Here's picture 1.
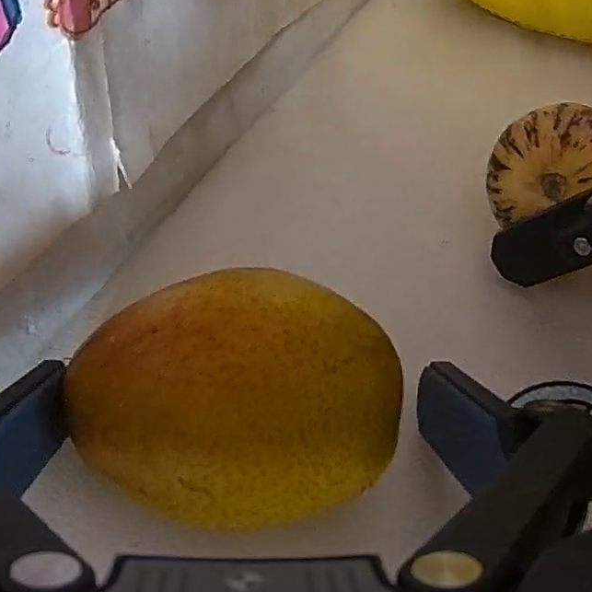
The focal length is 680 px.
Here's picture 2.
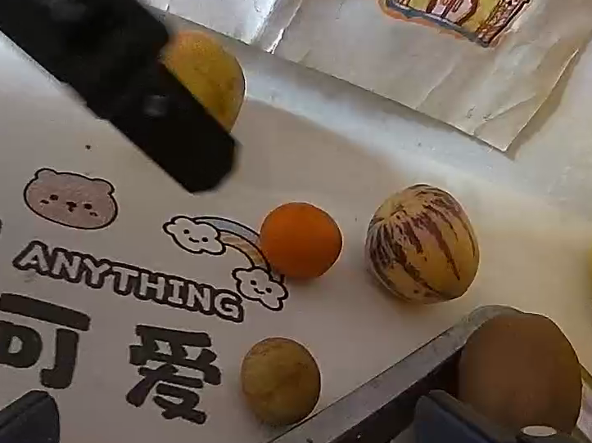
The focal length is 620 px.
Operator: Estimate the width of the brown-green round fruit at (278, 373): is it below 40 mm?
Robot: yep
